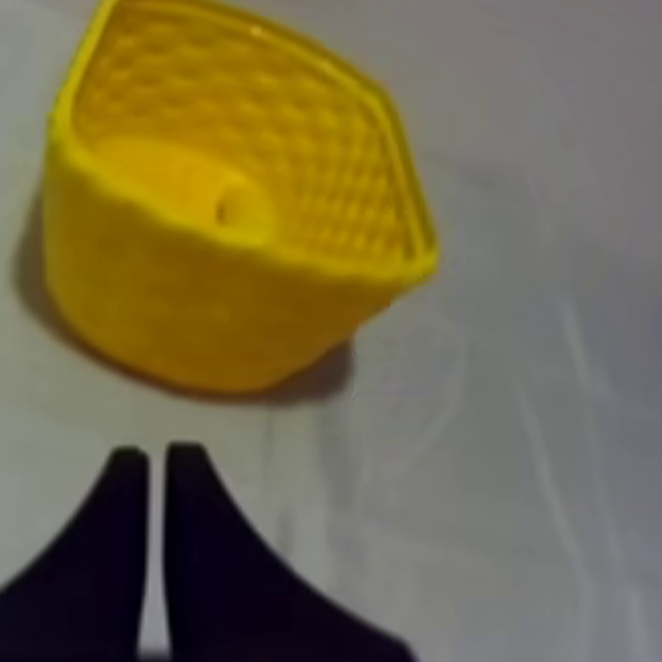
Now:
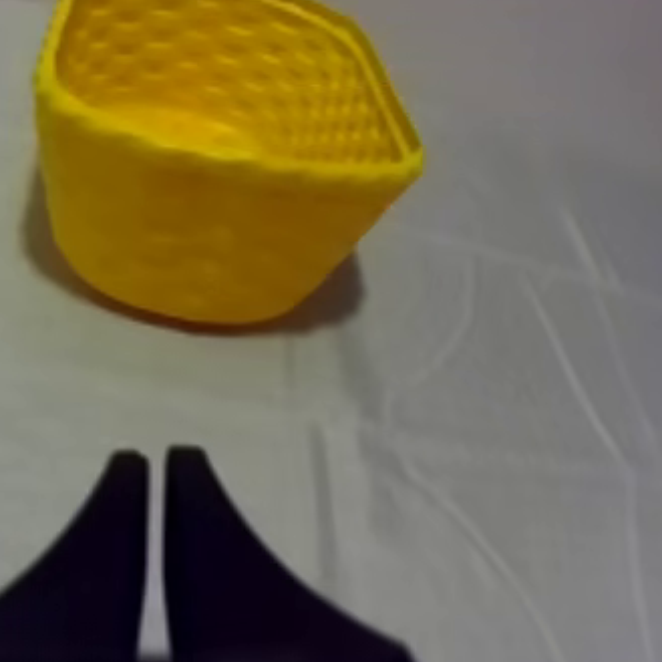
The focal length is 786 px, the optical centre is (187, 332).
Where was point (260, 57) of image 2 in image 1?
[283, 109]
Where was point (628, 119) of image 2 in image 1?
[639, 214]
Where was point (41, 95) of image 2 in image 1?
[54, 142]
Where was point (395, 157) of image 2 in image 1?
[409, 252]
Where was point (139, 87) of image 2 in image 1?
[155, 121]
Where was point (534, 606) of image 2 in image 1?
out of view
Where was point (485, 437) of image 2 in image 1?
[451, 537]
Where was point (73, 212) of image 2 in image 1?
[71, 260]
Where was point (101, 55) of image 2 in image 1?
[122, 84]
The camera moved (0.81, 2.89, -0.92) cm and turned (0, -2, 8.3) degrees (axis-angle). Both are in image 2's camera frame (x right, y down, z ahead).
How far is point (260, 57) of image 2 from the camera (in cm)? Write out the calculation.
Match in image 1: (283, 109)
Lens distortion: too large to triangulate
Depth by eye ≈ 47.1 cm
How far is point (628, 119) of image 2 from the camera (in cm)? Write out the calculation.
Match in image 1: (639, 214)
Lens distortion: too large to triangulate
Depth by eye ≈ 63.3 cm
